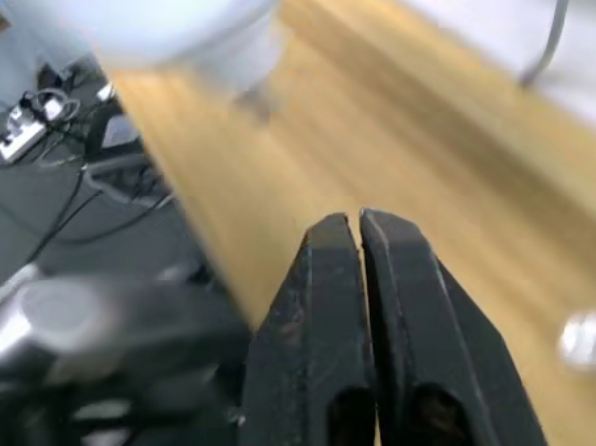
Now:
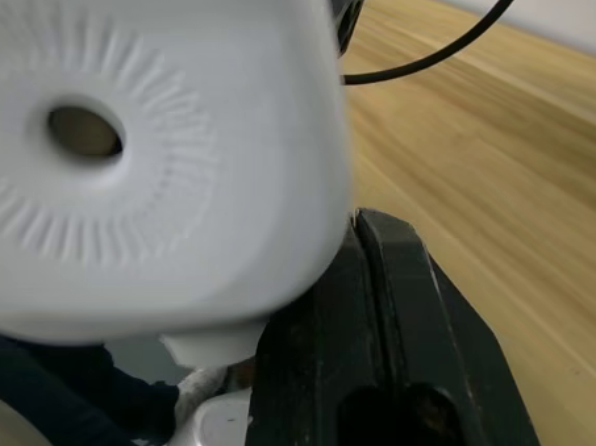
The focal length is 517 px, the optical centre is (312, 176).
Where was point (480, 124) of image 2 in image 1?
[323, 61]
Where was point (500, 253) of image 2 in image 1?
[320, 169]
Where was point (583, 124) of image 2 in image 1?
[404, 73]
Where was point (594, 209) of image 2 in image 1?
[399, 141]
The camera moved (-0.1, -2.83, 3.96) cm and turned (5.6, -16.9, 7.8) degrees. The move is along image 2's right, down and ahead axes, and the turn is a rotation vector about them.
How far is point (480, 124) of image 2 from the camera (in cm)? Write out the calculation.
In image 1: (323, 61)
Lens distortion: small
Corrected for the turn = (323, 61) rotated by (-5.6, 16.9, -7.8) degrees = (466, 98)
Shift in y = 98 − 124 = -26 px
Pixels from centre = 98 − 176 = -78 px
Depth = (focal length × move down − pixels from centre × move ahead) / shift = (517 × (-2.83) − (-78) × 3.96) / (-26) = (-1463.11 − (-308.88)) / (-26) = -1154.23 / (-26) = 44.4 cm
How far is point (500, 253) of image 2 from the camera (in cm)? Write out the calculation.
In image 1: (320, 169)
Lens distortion: small
Corrected for the turn = (320, 169) rotated by (-5.6, 16.9, -7.8) degrees = (480, 209)
Shift in y = 209 − 253 = -44 px
Pixels from centre = 209 − 176 = 33 px
Depth = (focal length × move down − pixels from centre × move ahead) / shift = (517 × (-2.83) − 33 × 3.96) / (-44) = (-1463.11 − 130.68) / (-44) = -1593.79 / (-44) = 36.2 cm
